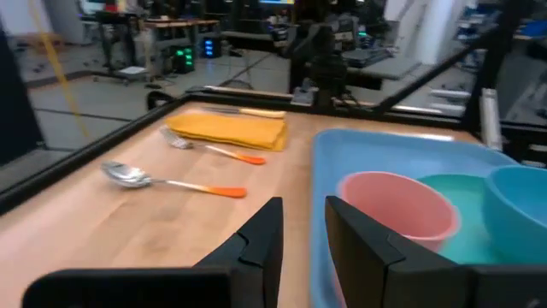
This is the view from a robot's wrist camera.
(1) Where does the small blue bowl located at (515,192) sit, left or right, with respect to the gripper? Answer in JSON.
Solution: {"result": "right"}
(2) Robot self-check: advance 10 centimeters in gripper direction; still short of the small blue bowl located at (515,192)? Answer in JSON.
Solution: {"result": true}
